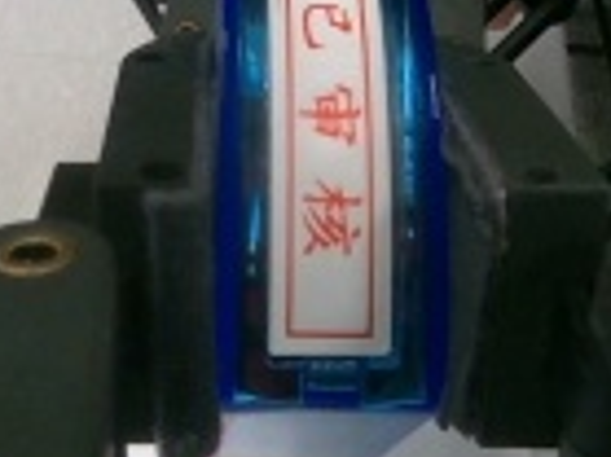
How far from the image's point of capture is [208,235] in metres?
0.08

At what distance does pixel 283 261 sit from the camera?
8.4cm

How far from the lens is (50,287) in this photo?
0.07 metres

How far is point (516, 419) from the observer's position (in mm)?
91

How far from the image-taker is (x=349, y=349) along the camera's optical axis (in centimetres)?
8.7

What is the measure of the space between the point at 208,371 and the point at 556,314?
0.03 meters

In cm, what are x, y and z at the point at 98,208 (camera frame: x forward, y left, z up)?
(8.1, 1.8, 0.2)

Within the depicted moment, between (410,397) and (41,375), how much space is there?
0.04 m

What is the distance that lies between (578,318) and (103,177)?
4.3cm

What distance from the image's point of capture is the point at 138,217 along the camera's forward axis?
0.08 m

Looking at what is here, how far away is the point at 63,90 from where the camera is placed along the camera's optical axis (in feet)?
1.02

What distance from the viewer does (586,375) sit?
8.2cm

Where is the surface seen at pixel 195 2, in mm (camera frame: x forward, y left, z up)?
(160, 19, 38)

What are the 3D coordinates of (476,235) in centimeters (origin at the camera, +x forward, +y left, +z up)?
(8.5, -1.5, -0.1)

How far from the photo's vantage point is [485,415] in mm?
90
